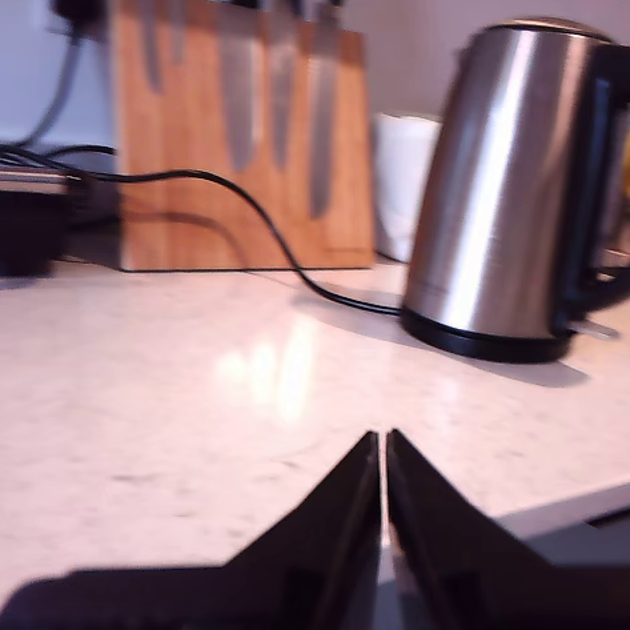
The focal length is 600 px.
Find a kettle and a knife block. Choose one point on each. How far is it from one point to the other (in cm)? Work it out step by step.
Kettle: at (505, 283), depth ≈ 44.7 cm
Knife block: at (183, 224), depth ≈ 61.9 cm
Difference across the image ≈ 30.0 cm
Depth difference = 61.9 - 44.7 = 17.2 cm
Straight-line distance = √(difference across the image² + depth difference²) = √(30.0² + 17.2²) = 34.6 cm
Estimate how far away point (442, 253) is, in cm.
46.6
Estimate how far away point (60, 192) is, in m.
0.485
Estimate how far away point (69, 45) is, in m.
0.739
